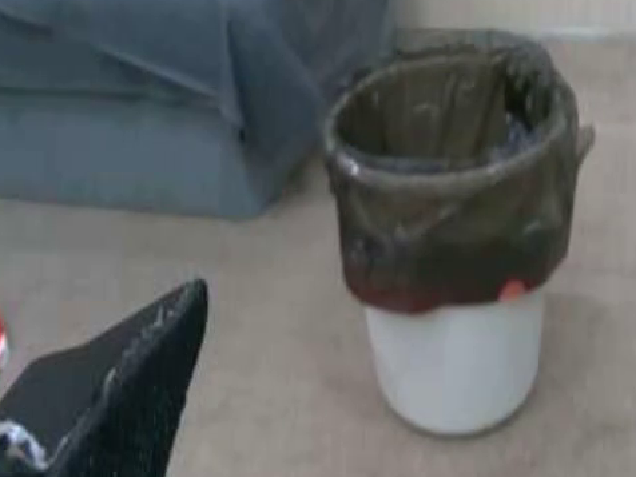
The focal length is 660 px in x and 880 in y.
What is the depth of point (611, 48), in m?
1.452
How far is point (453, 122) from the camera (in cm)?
76.9
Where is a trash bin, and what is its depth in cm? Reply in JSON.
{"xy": [438, 122], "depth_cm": 77.1}
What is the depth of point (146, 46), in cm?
96.1
